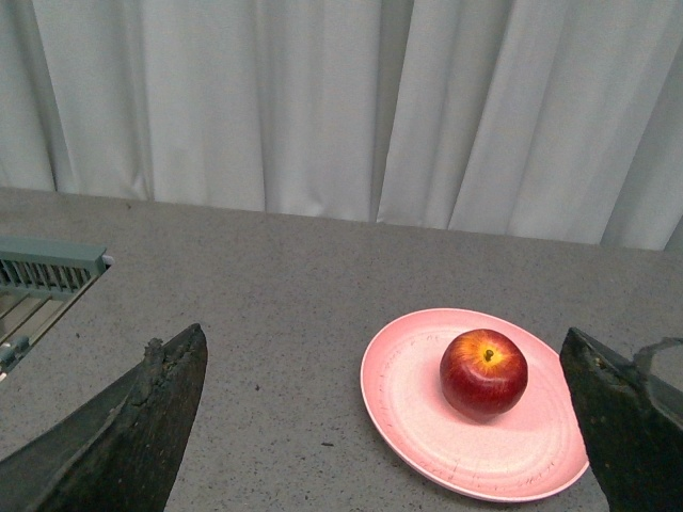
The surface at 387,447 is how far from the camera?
38.8cm
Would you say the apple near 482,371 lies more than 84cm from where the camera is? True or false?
false
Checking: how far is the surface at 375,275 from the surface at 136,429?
55.9cm
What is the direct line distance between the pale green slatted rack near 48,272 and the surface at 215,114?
34.9cm
